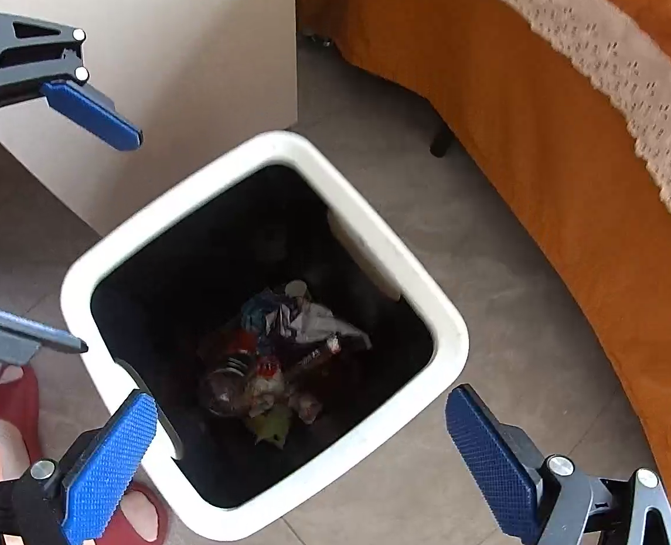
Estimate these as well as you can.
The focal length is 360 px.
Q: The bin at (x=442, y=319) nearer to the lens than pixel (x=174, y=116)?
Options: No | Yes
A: Yes
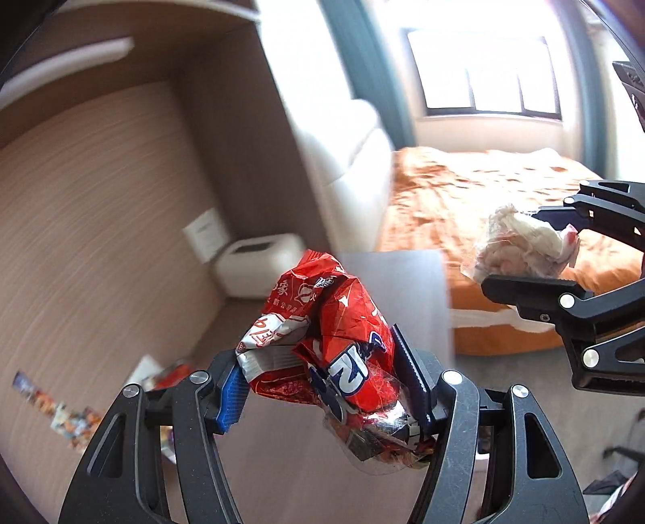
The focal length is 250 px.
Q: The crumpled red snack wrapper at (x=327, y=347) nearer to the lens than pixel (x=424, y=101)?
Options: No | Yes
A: Yes
